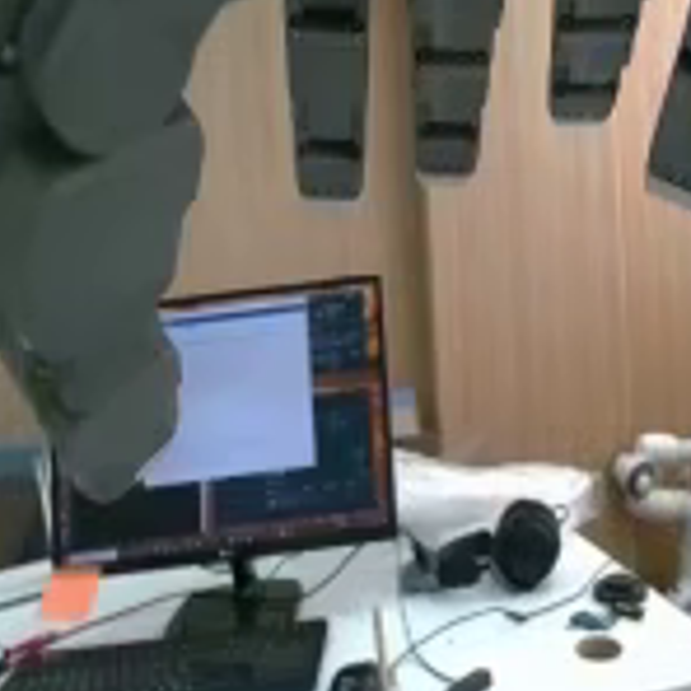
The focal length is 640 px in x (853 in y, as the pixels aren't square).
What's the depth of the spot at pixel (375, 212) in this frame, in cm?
That's 280.4 centimeters.
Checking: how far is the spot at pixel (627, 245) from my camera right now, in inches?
It's 103.4 inches away.
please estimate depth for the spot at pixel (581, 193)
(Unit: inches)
It's 102.0 inches away.
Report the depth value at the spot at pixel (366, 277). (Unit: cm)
Depth: 104.8 centimeters.
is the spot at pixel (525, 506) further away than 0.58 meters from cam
yes
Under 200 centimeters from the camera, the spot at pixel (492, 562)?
yes
